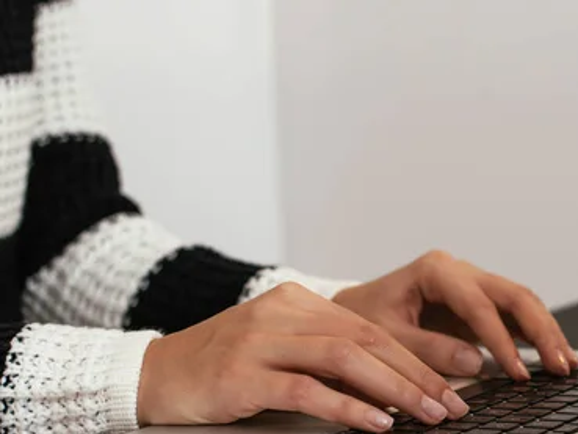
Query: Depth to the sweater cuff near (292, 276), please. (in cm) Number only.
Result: 142.1
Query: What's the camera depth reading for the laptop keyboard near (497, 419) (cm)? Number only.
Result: 105.5
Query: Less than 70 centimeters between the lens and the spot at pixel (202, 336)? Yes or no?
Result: no
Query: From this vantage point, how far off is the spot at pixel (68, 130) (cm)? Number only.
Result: 158.1
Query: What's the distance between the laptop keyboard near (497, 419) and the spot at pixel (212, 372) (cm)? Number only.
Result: 15.8
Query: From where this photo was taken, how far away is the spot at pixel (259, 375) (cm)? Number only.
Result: 107.6
